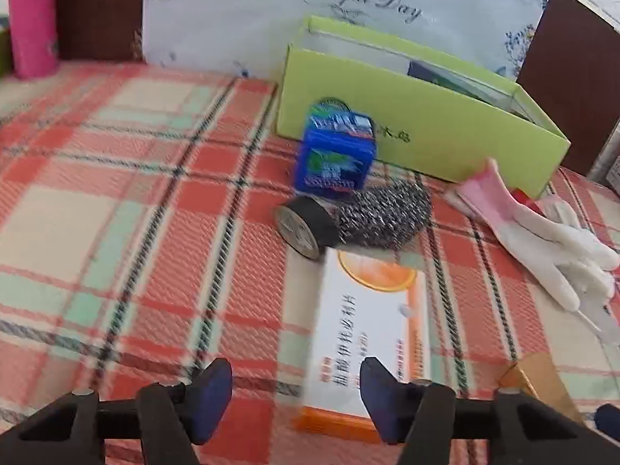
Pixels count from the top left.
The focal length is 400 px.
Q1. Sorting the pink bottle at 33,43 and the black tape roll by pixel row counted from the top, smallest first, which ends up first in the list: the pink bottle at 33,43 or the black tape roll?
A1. the pink bottle

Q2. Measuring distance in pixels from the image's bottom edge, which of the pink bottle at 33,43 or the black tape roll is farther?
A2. the pink bottle

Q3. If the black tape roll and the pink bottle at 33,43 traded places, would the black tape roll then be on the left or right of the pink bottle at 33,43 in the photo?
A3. left

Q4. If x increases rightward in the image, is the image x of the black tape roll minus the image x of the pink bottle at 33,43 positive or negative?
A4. positive

